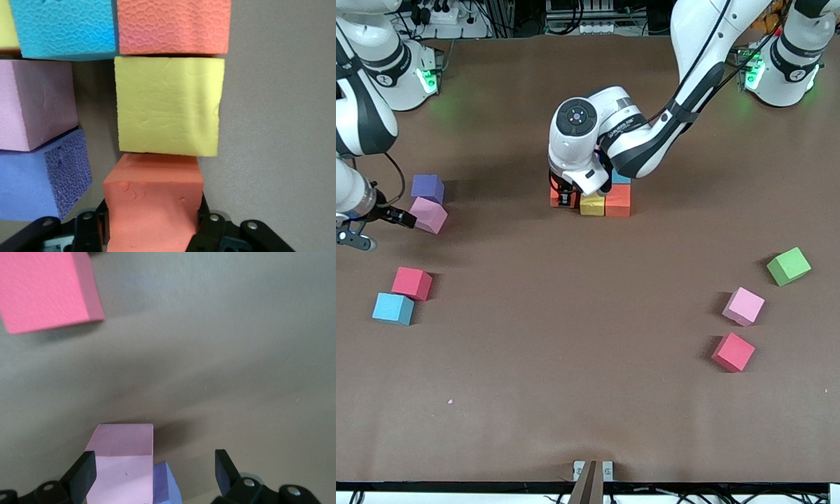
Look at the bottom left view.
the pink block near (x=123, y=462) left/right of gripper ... Left
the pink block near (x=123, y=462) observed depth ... 181 mm
